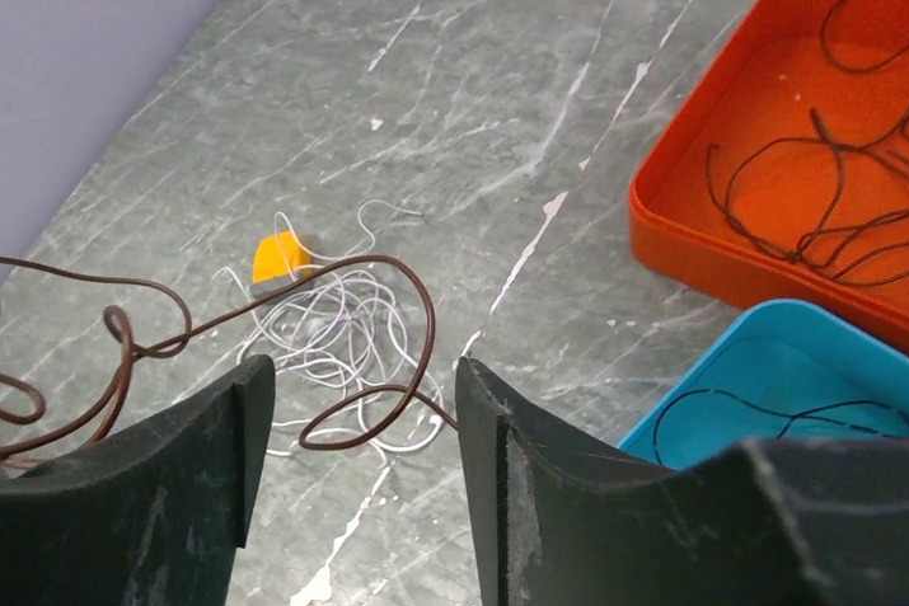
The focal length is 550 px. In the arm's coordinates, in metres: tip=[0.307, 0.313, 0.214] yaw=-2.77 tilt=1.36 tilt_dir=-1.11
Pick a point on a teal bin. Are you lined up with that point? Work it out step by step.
Teal bin: pixel (796, 377)
Going straight down, the gripper lands at: (510, 481)
Error right in the picture: about 0.151 m
Error up in the picture: about 0.042 m
Picture right, in the arm's axes = (cos(yaw), sin(yaw)) = (cos(-2.77), sin(-2.77)) = (-0.932, -0.363)
Picture up, in the arm's axes = (-sin(yaw), cos(yaw)) = (0.363, -0.932)
Move = error right * picture right + error up * picture up = 0.151 * (-0.932, -0.363) + 0.042 * (0.363, -0.932) = (-0.125, -0.094) m
Goal = tip + move = (0.307, 0.313) + (-0.125, -0.094) = (0.182, 0.219) m
Length of the move = sqrt((-0.125)^2 + (-0.094)^2) = 0.156 m
Lined up (within 0.02 m)? 0.156 >= 0.02, so no
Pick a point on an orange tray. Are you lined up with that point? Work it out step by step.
Orange tray: pixel (773, 79)
Going straight down, the gripper lands at: (510, 481)
Error right in the picture: about 0.190 m
Error up in the picture: about 0.231 m
Picture right, in the arm's axes = (cos(yaw), sin(yaw)) = (cos(-2.77), sin(-2.77)) = (-0.932, -0.363)
Picture up, in the arm's axes = (-sin(yaw), cos(yaw)) = (0.363, -0.932)
Move = error right * picture right + error up * picture up = 0.190 * (-0.932, -0.363) + 0.231 * (0.363, -0.932) = (-0.093, -0.284) m
Goal = tip + move = (0.307, 0.313) + (-0.093, -0.284) = (0.214, 0.029) m
Length of the move = sqrt((-0.093)^2 + (-0.284)^2) = 0.299 m
Lined up (within 0.02 m)? 0.299 >= 0.02, so no
